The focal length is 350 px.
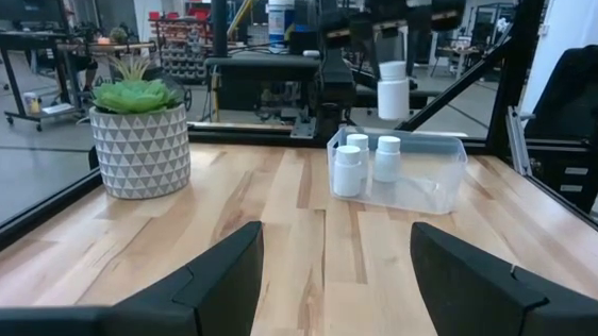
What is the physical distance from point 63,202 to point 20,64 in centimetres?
419.3

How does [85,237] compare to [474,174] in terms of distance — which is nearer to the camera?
[85,237]

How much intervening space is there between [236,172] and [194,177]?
0.076m

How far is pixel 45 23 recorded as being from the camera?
3.480 m

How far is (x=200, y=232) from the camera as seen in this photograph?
1.496 ft

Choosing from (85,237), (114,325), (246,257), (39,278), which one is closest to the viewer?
(114,325)

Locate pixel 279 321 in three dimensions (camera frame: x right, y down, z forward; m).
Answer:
(-0.019, 0.148, 0.328)

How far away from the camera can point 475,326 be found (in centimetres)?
7.1

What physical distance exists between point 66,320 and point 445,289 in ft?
0.254

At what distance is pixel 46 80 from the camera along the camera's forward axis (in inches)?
147.99

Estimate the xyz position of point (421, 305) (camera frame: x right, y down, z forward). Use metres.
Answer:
(0.125, 0.140, 0.342)

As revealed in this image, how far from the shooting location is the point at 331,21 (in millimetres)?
465

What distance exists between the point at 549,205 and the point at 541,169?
0.295 meters

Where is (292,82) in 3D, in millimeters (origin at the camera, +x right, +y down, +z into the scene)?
(-24, -305, 1240)

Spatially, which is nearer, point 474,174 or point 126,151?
point 126,151

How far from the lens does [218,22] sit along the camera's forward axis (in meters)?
1.136

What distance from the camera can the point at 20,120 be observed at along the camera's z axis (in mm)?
3885

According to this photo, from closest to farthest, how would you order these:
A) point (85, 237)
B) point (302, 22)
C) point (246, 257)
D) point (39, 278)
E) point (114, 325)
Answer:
1. point (114, 325)
2. point (246, 257)
3. point (39, 278)
4. point (85, 237)
5. point (302, 22)

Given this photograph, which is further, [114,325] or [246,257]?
[246,257]

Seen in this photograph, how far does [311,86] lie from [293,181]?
23.2 centimetres

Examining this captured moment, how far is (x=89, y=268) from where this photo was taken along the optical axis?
0.381 m

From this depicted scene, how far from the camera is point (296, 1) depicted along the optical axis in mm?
1488

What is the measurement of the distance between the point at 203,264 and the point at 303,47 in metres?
1.434
